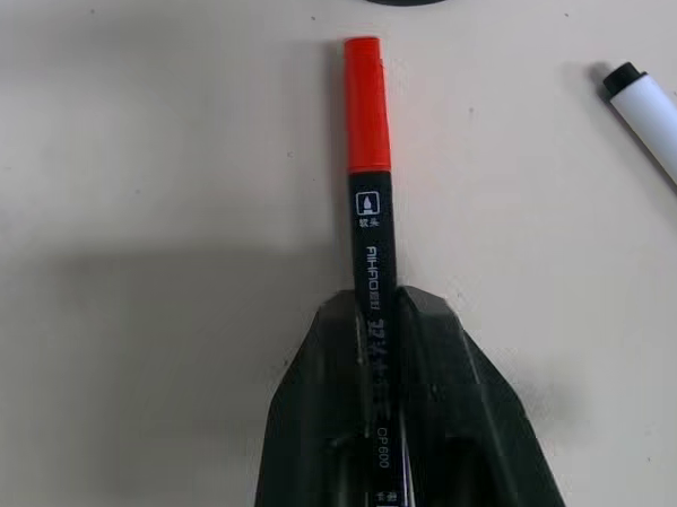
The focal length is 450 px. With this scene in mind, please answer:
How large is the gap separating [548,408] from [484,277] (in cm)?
3.5

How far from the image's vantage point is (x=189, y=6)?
0.371 ft

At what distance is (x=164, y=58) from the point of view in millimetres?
112

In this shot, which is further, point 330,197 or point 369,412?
point 330,197

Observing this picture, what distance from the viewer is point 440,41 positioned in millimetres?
114

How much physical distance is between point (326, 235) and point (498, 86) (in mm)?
59

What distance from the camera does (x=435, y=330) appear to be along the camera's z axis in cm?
7.5

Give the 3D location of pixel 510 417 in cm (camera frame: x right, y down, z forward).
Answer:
(2.4, 2.3, 6.2)

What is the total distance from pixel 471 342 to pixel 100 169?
95 mm

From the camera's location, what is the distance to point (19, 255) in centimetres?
10.8

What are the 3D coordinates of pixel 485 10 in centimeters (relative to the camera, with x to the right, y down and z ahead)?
(3.8, -6.4, 11.6)

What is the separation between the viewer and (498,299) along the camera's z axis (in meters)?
0.109

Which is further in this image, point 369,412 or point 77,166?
point 77,166

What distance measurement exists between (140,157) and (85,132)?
1.6 cm

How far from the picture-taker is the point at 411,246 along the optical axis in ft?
0.355

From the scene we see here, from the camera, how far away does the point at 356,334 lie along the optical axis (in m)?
0.076

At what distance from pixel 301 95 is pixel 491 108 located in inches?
1.89

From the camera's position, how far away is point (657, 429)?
0.347 feet

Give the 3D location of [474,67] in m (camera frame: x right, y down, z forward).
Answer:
(0.035, -0.048, 0.114)

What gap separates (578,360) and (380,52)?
8.9 cm

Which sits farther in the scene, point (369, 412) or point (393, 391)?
point (393, 391)
